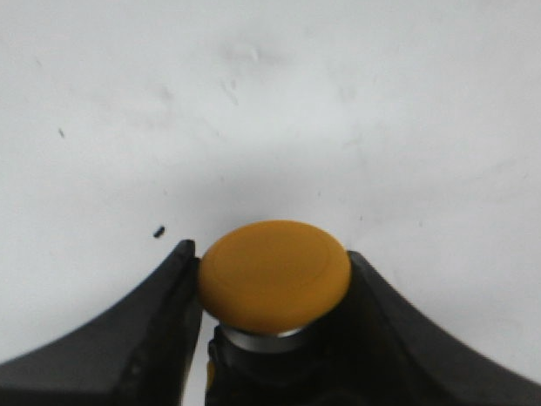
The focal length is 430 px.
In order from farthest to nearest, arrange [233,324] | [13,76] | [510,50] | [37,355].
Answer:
1. [510,50]
2. [13,76]
3. [233,324]
4. [37,355]

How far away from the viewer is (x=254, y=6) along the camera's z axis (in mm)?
195

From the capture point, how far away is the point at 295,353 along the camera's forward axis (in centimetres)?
10.5

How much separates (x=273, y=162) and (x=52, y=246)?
0.103 meters

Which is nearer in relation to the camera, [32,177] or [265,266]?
[265,266]

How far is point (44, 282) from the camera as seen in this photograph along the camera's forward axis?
18.8cm

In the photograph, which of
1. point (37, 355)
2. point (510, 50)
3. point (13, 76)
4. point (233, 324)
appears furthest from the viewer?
point (510, 50)

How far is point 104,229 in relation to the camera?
19.0 centimetres

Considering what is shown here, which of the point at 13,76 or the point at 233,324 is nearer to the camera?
the point at 233,324

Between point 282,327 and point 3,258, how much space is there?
148mm

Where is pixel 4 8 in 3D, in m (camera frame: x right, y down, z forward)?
(-0.116, -0.085, 0.185)

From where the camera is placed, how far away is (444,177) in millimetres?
205

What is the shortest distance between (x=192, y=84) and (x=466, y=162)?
136 mm

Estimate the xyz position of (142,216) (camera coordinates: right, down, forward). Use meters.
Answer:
(-0.057, 0.006, 0.192)

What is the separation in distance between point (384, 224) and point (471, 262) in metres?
0.046

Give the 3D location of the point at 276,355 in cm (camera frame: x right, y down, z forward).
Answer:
(0.1, 3.6, 10.3)

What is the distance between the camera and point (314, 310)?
0.098 metres

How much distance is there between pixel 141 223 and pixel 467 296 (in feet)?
0.509

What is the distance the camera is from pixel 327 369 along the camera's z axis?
0.354 feet

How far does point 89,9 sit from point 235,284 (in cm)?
15.4

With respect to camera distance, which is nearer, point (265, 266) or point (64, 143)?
point (265, 266)

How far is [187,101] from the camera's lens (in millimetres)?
194

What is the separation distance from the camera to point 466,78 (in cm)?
20.6
